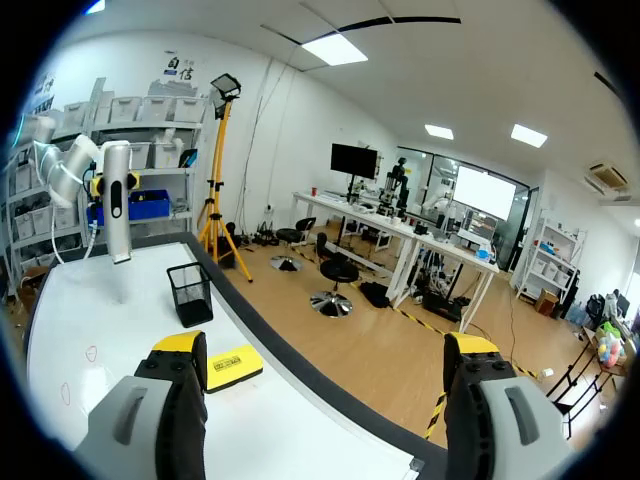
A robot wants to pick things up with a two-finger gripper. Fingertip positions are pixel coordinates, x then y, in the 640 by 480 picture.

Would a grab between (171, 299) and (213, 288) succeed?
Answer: Yes

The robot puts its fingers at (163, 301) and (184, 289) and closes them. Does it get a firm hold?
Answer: Yes

